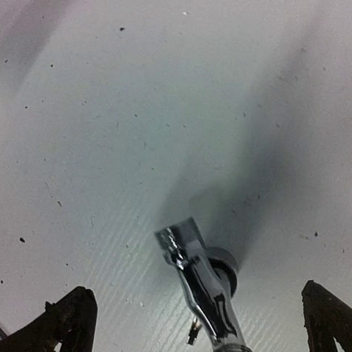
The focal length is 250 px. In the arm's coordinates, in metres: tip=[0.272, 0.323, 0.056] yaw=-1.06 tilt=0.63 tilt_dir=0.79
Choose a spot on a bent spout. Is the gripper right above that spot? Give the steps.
Bent spout: pixel (201, 282)
Where the gripper would land: (206, 294)
Offset right in the picture ≈ -0.002 m
Offset up in the picture ≈ 0.006 m
Picture right, in the arm's axes = (cos(yaw), sin(yaw)) = (cos(-1.06), sin(-1.06)) = (0.489, -0.872)
Picture up, in the arm's axes = (-sin(yaw), cos(yaw)) = (0.872, 0.489)
Move = offset right × picture right + offset up × picture up = -0.002 × (0.489, -0.872) + 0.006 × (0.872, 0.489) = (0.004, 0.005) m
Target = tip + move = (0.272, 0.323) + (0.004, 0.005) = (0.276, 0.328) m
Distance to move = √(0.004² + 0.005²) = 0.006 m
Lined up (within 0.02 m)? 0.006 < 0.02, so yes
